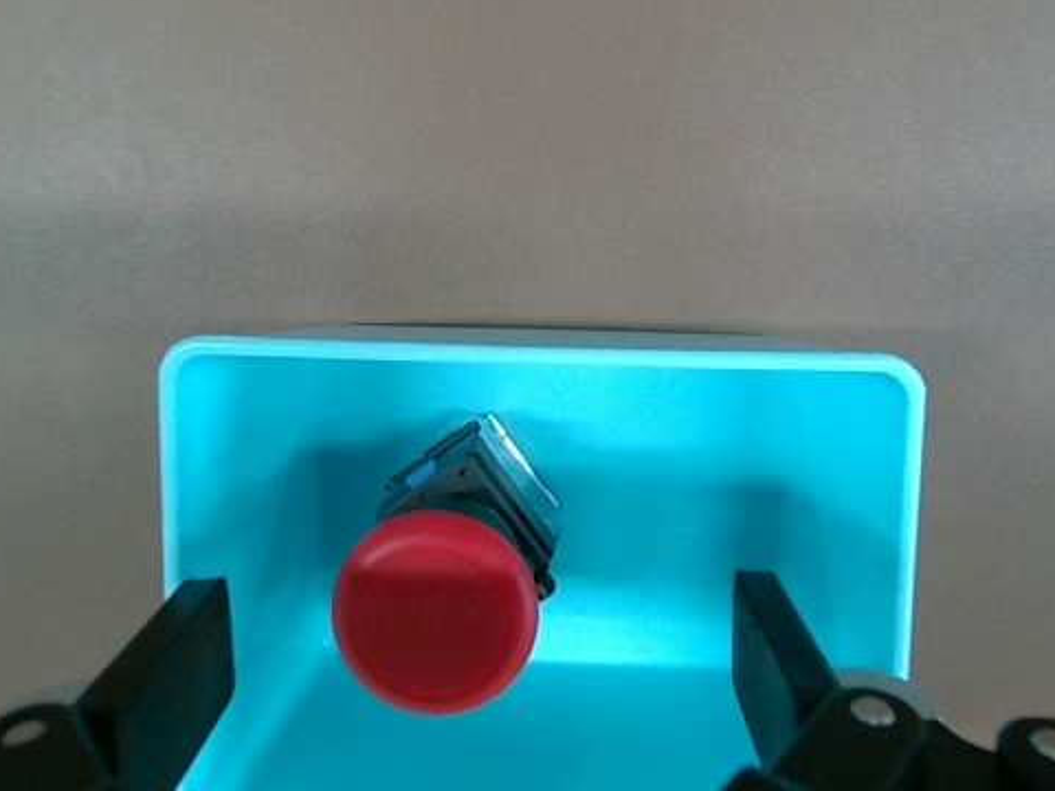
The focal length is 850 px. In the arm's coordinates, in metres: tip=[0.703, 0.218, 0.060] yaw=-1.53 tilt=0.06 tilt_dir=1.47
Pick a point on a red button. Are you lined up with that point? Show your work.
Red button: pixel (436, 616)
Spot straight below the gripper: (487, 595)
Error right in the image ≈ -0.008 m
Error up in the image ≈ 0.001 m
Image right, in the arm's axes = (cos(yaw), sin(yaw)) = (cos(-1.53), sin(-1.53)) = (0.041, -0.999)
Image up, in the arm's axes = (-sin(yaw), cos(yaw)) = (0.999, 0.041)
Move = error right · image right + error up · image up = -0.008 · (0.041, -0.999) + 0.001 · (0.999, 0.041) = (0.001, 0.008) m
New position = tip + move = (0.703, 0.218) + (0.001, 0.008) = (0.704, 0.226) m
Distance to move = √(0.001² + 0.008²) = 0.008 m
Lined up (within 0.02 m)? 0.008 < 0.02, so yes
